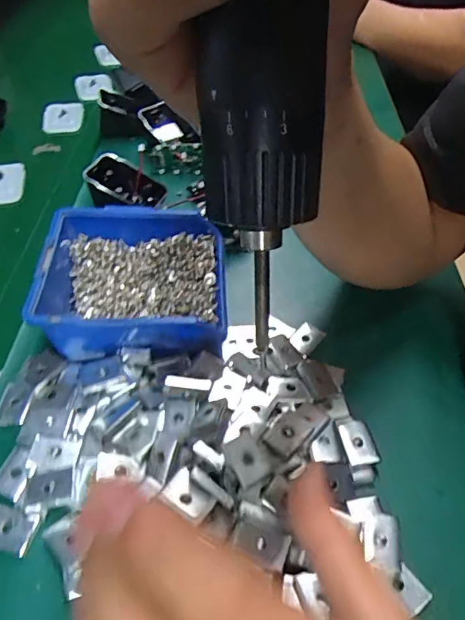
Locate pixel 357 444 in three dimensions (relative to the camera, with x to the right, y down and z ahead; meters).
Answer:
(0.076, 0.082, 0.292)

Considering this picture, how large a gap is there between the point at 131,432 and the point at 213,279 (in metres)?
0.120

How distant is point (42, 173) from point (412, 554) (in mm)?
508

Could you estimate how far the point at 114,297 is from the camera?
0.346m

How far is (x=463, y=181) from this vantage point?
292 mm

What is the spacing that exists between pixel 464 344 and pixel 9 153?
500mm

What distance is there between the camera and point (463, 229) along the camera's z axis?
12.57 inches

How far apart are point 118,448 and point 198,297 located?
11.3 cm

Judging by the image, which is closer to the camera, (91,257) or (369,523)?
(369,523)

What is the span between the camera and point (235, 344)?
34.6cm

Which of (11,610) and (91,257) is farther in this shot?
(91,257)

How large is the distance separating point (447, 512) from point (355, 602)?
17.2 centimetres

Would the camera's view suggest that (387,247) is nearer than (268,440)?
No

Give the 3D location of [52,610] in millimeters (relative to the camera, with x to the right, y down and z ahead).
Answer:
(-88, 148, 234)

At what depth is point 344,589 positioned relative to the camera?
0.458ft

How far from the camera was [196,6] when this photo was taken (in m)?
0.111

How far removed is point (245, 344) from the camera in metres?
0.346

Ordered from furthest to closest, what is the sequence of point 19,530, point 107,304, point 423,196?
point 107,304, point 423,196, point 19,530

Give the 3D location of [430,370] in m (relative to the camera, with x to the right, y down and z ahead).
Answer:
(0.140, 0.043, 0.339)

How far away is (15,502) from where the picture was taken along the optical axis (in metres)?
0.265

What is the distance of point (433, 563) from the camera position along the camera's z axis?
10.47 inches

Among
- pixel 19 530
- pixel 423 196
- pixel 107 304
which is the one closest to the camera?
pixel 19 530
